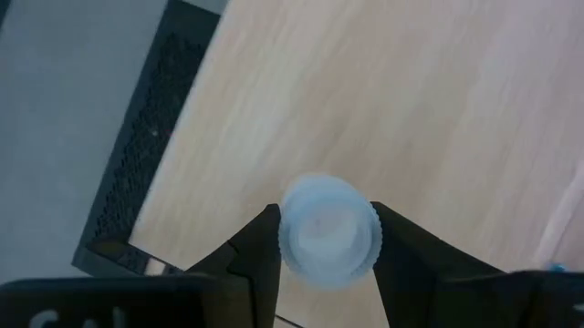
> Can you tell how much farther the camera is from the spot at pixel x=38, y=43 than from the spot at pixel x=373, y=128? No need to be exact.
roughly 34 in
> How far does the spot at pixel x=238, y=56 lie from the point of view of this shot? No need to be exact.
roughly 6 in
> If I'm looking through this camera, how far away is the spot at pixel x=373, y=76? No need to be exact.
roughly 6 in
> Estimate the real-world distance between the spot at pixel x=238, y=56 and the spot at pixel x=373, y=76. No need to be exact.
roughly 3 in
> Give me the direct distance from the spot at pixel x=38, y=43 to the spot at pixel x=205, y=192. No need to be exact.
roughly 51 in
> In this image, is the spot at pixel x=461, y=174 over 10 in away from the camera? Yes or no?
no
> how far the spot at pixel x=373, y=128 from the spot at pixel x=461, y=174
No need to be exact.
roughly 2 in
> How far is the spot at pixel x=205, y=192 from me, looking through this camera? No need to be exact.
roughly 6 in
